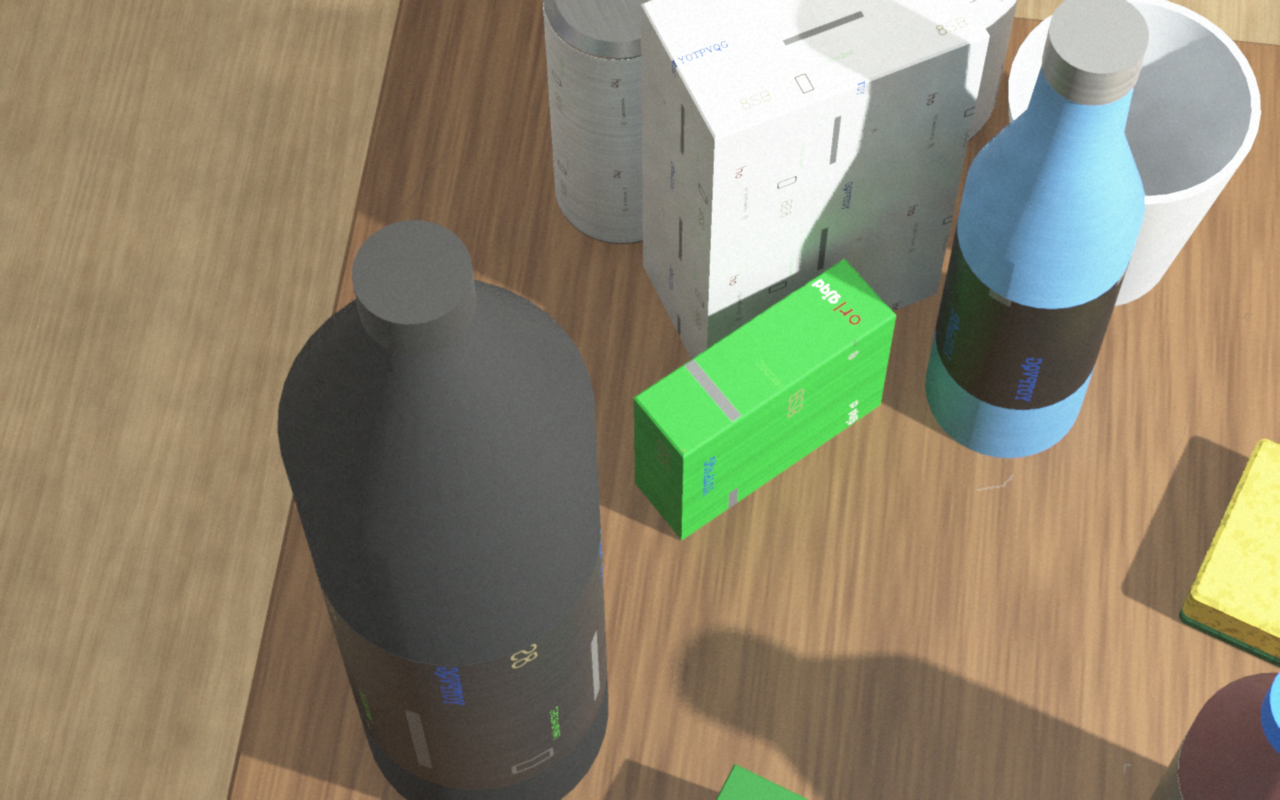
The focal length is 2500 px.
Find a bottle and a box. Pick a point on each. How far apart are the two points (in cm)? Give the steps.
Bottle: at (1042, 243), depth ≈ 81.2 cm
Box: at (761, 398), depth ≈ 87.4 cm
Difference across the image ≈ 10.2 cm
Depth difference = 87.4 − 81.2 = 6.2 cm
Distance = √(difference across the image² + depth difference²) = √(10.2² + 6.2²) = 11.9 cm
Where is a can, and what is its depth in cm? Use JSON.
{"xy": [597, 114], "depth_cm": 90.3}
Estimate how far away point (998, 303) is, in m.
0.85
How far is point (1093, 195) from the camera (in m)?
0.80
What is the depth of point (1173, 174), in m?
0.97
